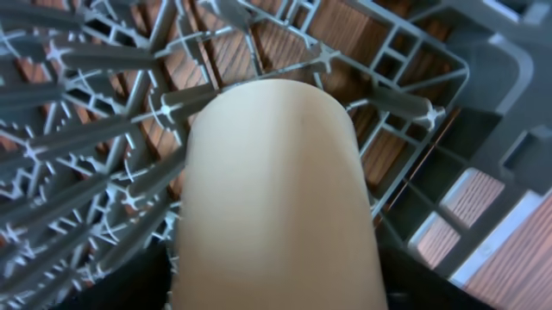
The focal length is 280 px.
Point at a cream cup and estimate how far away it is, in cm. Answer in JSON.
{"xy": [276, 189], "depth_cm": 7.3}
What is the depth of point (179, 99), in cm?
15.4
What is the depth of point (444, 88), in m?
0.20
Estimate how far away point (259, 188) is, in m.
0.07
